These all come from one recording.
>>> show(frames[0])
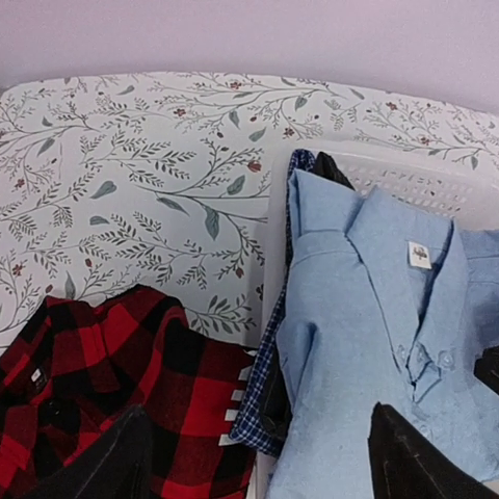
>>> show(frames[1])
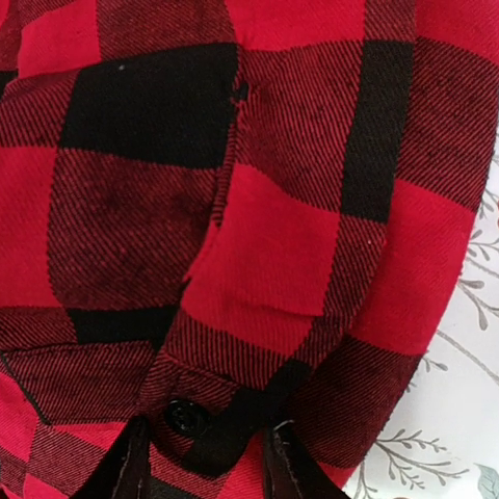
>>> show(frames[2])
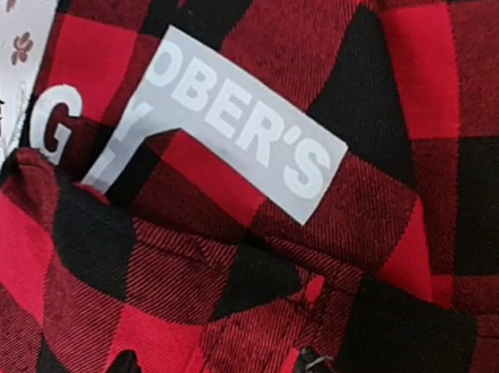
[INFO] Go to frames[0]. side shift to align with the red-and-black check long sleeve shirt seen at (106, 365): left by 12.2 cm
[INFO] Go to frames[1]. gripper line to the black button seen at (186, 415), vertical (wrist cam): up by 1.5 cm
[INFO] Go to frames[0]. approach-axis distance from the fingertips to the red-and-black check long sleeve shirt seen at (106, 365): 12.4 cm
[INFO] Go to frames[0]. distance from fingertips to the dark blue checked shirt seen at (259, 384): 9.6 cm
